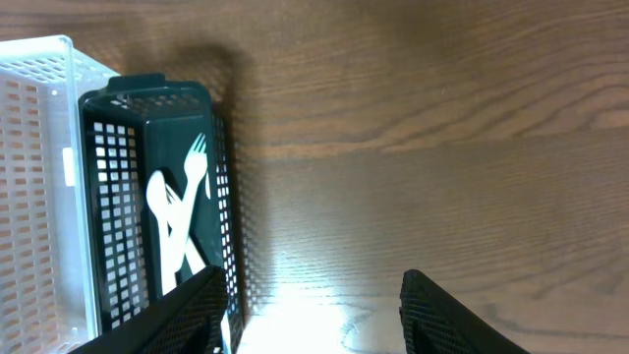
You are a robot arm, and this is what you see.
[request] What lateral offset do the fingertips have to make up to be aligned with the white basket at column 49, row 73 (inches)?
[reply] Left 11.3 inches
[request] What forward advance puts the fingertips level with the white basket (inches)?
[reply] 11.2 inches
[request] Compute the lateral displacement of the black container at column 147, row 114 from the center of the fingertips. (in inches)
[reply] Left 7.2 inches
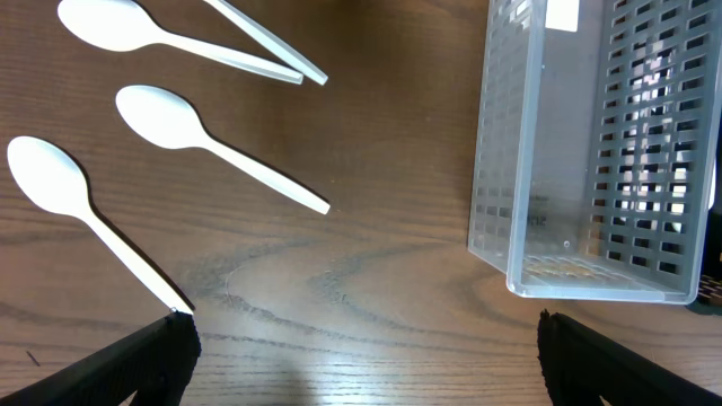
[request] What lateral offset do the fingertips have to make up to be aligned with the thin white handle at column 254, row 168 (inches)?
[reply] Left 3.2 inches
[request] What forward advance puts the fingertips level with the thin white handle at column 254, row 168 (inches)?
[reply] 7.2 inches
